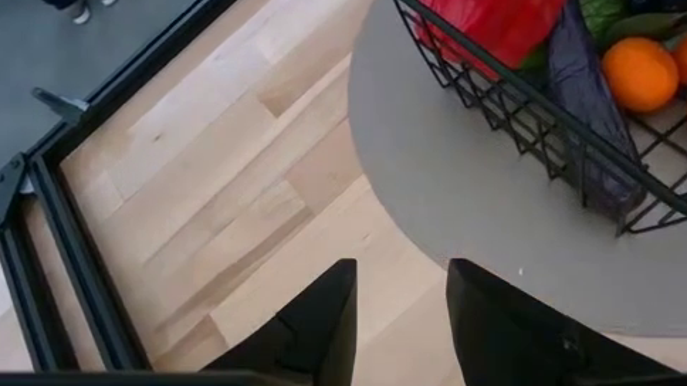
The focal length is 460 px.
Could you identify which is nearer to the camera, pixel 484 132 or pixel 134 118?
pixel 484 132

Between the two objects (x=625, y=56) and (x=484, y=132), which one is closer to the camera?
(x=625, y=56)

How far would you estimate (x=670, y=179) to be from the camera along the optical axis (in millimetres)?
268

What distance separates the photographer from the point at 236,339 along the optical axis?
0.338 meters

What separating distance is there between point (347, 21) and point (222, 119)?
14.1 cm

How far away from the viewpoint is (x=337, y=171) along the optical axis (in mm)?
357

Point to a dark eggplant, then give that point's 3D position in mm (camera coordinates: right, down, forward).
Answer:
(594, 101), at (134, -49, 242)

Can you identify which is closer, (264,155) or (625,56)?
(625,56)

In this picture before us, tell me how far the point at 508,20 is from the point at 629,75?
7.6cm

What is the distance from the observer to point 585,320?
257 mm

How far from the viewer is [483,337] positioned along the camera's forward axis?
80 mm

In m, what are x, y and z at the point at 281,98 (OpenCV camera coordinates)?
(-0.053, -0.082, 0.403)

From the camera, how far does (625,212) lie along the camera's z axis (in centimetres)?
24.9

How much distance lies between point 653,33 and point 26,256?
0.530m

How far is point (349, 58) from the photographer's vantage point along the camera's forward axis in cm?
39.0

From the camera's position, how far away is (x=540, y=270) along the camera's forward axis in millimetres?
275

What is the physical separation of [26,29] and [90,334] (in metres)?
2.798

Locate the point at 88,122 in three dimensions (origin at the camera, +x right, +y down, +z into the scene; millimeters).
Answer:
(-260, -71, 474)
